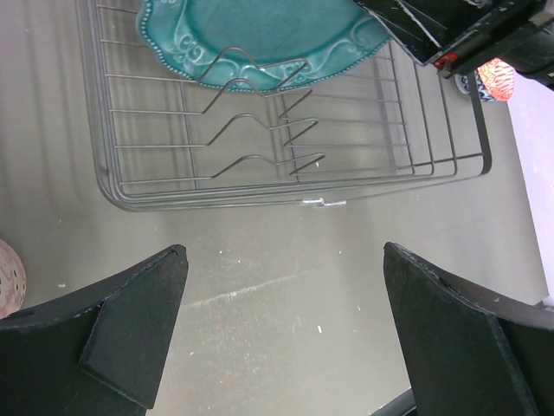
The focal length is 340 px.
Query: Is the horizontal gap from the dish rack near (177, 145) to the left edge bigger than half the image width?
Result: no
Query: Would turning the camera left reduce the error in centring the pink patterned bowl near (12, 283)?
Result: yes
